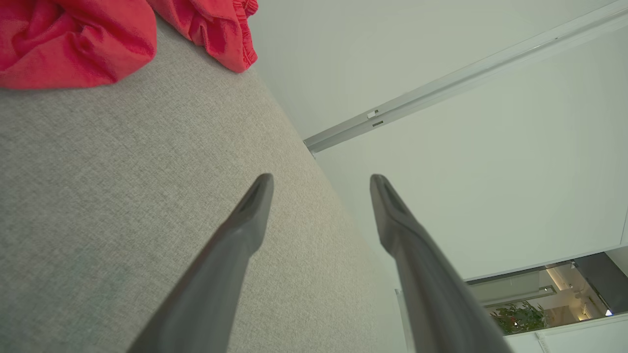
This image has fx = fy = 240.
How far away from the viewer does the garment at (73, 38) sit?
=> 13.6 cm
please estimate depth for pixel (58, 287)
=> 11.3 cm
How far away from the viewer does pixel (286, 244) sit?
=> 28.5 cm
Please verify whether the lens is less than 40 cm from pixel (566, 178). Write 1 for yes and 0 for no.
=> 0
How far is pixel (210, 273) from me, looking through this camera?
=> 6.1 cm
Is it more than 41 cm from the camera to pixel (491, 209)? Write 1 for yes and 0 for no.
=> 1
